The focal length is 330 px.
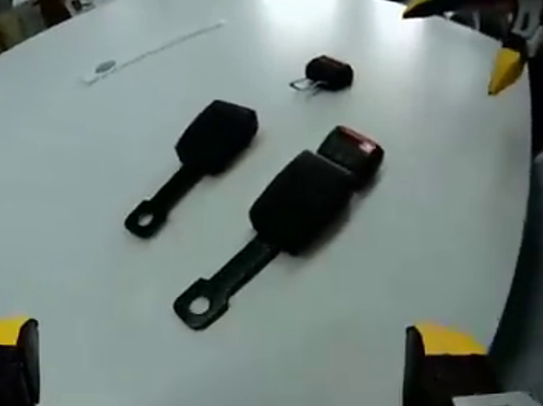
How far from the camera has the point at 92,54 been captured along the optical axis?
19.07 inches

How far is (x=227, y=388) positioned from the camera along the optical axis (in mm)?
174

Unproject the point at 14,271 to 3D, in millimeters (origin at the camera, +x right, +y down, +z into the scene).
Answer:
(-214, 67, 208)

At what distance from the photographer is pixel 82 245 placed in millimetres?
232

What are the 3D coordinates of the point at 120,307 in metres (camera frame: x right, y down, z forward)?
(-0.103, 0.076, 0.203)

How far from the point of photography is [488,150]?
0.314 meters

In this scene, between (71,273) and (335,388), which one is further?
(71,273)

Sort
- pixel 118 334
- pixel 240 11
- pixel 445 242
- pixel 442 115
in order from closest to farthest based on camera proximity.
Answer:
pixel 118 334 → pixel 445 242 → pixel 442 115 → pixel 240 11

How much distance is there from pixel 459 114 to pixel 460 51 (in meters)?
0.252

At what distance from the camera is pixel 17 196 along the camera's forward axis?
0.857 feet

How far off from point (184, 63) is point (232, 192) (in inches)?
10.48

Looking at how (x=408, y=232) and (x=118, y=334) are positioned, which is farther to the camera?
(x=408, y=232)

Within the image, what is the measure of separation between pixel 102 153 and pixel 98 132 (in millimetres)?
44

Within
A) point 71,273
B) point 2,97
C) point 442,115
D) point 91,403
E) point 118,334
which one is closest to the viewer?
point 91,403

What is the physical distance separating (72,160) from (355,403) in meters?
0.340

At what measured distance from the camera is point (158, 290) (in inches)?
8.41

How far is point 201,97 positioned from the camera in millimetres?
370

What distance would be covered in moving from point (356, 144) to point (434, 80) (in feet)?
0.824

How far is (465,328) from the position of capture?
0.194 metres

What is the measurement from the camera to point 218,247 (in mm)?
239

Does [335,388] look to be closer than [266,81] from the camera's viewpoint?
Yes

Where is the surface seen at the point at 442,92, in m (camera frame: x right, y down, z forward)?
(0.243, -0.143, 0.387)

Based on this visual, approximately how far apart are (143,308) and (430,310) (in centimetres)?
20.1
